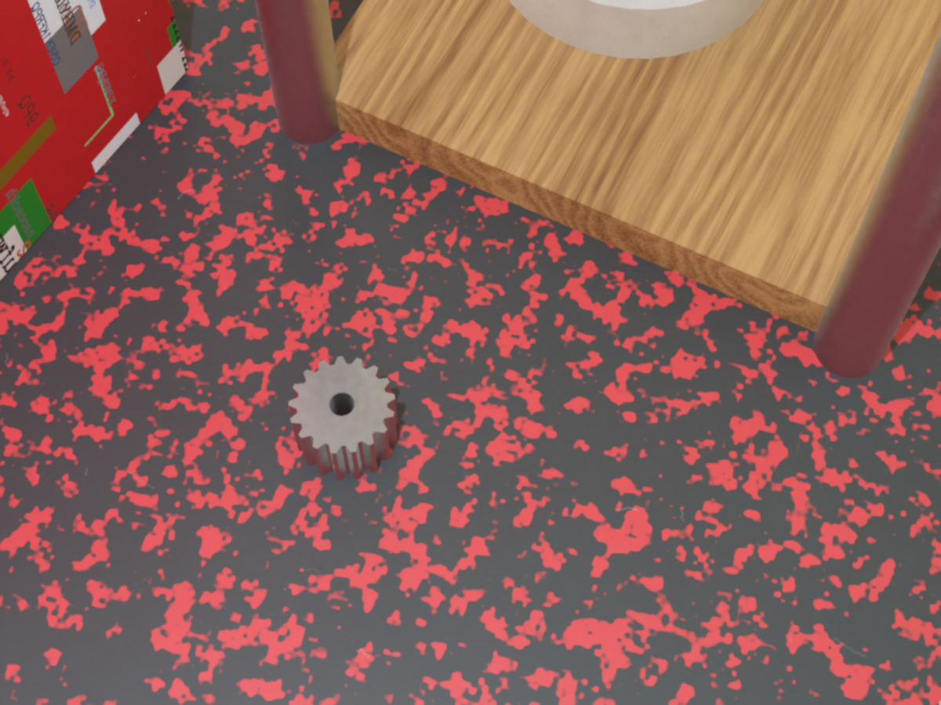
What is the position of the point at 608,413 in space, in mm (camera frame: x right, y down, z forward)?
(39, 17, 460)

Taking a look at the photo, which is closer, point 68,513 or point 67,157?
point 68,513

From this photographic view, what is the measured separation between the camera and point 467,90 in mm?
491

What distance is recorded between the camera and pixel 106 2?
453 mm

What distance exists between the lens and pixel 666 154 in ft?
1.575

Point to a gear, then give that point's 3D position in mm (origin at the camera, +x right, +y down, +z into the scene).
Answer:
[344,418], at (-34, 18, 438)

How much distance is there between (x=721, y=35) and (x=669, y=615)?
182mm

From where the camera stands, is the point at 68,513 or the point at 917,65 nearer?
the point at 68,513

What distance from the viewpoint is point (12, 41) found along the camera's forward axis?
0.424 metres

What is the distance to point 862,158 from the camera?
0.479m

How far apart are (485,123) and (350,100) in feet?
0.138

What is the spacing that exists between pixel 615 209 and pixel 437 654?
0.458 feet

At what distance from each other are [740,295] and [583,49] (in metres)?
0.092

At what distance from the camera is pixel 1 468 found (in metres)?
0.454

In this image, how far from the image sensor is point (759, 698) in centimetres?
42.4

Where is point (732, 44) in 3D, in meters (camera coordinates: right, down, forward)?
(0.081, -0.095, 0.498)

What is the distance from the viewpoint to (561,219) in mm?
486

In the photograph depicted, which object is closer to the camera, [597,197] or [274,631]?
[274,631]
